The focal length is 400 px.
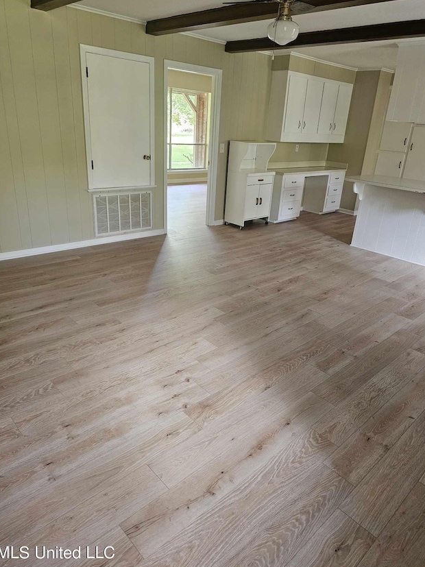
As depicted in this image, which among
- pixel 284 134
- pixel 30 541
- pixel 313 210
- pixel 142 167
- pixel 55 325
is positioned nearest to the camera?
pixel 30 541

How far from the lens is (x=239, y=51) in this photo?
5362 millimetres

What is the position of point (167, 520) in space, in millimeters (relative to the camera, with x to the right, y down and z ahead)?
(-188, 988, 1657)

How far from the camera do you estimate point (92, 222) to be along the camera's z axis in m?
4.98

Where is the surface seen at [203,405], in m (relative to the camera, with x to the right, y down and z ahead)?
(-0.05, 0.72, 2.34)

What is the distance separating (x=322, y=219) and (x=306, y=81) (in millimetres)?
2259

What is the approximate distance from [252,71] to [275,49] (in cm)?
71

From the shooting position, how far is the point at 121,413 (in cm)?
224

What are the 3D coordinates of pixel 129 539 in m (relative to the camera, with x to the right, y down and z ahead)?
(-0.33, 1.02, 1.57)

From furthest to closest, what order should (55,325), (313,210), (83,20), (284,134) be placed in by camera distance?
(313,210) → (284,134) → (83,20) → (55,325)

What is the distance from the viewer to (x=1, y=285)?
378 cm

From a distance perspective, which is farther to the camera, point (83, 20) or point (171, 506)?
point (83, 20)

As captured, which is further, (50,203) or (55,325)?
(50,203)

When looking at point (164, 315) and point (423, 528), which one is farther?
point (164, 315)

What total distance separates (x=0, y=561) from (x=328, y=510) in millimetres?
1327

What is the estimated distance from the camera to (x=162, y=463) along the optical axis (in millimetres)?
1937

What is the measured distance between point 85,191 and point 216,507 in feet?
13.1

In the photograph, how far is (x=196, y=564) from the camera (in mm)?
1496

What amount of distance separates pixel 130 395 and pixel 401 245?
13.5 feet

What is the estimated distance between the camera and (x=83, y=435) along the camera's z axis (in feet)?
6.82

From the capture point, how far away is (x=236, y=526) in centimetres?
165

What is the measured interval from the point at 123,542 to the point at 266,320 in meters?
2.12

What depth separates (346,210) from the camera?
25.3 feet
